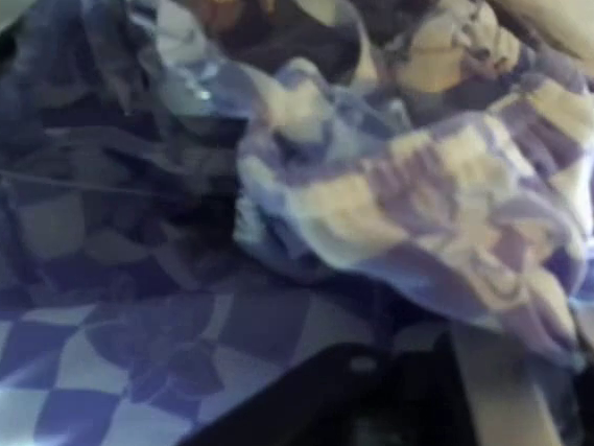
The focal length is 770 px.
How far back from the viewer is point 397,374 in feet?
0.393

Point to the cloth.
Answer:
(90, 347)

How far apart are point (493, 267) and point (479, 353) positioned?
0.52 inches

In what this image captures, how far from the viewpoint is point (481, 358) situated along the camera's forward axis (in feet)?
0.373

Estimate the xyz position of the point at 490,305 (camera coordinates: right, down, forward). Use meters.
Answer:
(0.029, 0.012, 0.114)

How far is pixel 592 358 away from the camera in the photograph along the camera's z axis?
0.120 metres

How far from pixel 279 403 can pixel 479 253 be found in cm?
3.7

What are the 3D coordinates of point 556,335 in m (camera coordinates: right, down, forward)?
(0.040, 0.017, 0.116)

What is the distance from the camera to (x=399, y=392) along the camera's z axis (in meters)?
0.118

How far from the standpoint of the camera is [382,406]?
115 mm

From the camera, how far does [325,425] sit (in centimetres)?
10.4

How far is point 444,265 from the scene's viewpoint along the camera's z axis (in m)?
0.114

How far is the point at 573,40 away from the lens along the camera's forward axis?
14.4cm
